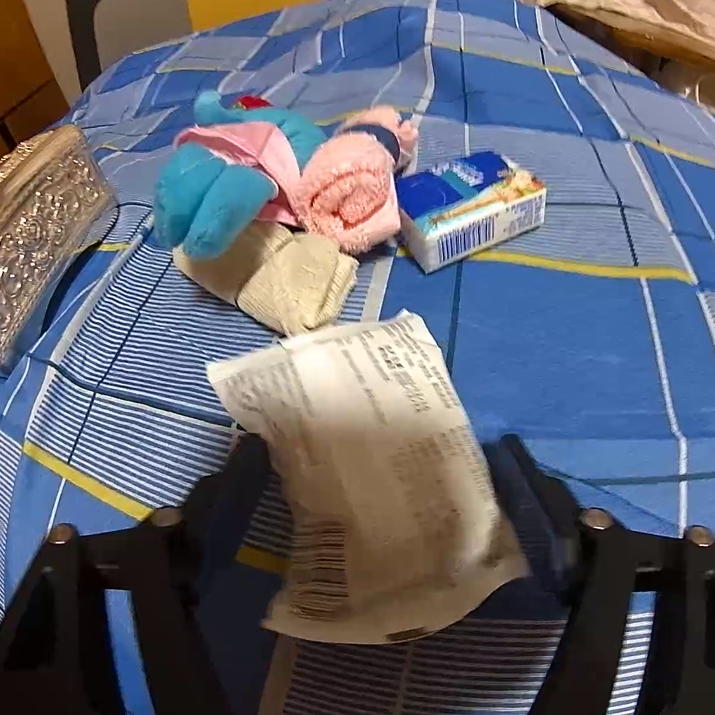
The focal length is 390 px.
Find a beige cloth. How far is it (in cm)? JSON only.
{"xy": [288, 280], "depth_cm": 16.2}
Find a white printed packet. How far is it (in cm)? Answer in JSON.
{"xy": [405, 538], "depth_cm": 10.0}
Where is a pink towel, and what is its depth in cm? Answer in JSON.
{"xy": [345, 199], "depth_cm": 16.8}
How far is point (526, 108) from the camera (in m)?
0.273
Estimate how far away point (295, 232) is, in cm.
18.3
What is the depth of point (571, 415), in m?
0.134
